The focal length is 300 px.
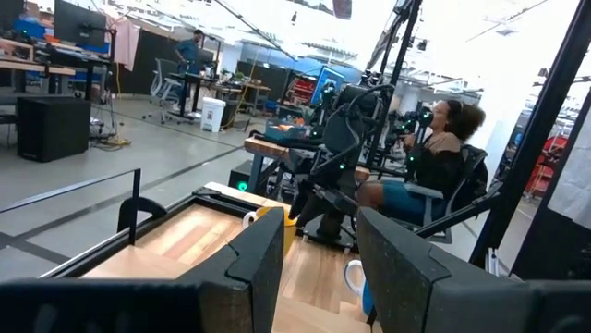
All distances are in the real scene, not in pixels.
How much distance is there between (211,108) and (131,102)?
1620 millimetres

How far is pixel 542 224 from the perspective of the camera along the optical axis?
270.2 centimetres

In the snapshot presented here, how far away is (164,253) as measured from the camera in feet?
1.86

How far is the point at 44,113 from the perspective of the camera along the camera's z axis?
2.68 metres

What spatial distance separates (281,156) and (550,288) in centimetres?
177.3

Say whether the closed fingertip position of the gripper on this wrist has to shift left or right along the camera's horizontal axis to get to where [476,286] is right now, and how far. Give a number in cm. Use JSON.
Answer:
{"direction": "right", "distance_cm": 2.0}

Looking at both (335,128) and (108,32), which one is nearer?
(335,128)

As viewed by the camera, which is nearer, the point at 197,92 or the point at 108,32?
the point at 108,32

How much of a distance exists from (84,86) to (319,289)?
174.76 inches

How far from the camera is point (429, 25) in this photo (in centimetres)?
447.4

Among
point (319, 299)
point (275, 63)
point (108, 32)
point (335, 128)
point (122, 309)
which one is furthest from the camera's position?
point (275, 63)

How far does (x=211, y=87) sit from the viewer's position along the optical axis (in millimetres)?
5377

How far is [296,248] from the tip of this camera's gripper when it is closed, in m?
0.63

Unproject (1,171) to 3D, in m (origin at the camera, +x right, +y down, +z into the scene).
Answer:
(-2.460, 0.021, 2.460)

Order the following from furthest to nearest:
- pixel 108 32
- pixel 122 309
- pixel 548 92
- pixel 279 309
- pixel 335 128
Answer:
1. pixel 108 32
2. pixel 548 92
3. pixel 335 128
4. pixel 279 309
5. pixel 122 309

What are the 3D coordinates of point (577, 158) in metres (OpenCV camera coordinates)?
(2.373, -0.089, 2.509)

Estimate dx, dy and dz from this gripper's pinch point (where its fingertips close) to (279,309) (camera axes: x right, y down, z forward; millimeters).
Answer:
(-37, 187, 328)

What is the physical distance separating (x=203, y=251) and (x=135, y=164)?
3.13 metres

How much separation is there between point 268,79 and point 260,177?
12.189 ft

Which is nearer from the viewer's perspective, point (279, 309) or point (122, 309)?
point (122, 309)

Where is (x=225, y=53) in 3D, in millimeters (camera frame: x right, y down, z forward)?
(-1300, -2092, 5390)

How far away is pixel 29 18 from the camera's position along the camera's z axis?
10.898ft

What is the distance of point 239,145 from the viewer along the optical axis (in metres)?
4.83

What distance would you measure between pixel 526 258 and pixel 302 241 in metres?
3.00

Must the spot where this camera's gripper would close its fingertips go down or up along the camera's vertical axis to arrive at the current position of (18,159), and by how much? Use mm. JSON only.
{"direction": "up", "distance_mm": 107}

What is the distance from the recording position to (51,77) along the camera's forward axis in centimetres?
332.9

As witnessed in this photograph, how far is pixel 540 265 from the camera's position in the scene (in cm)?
257.5
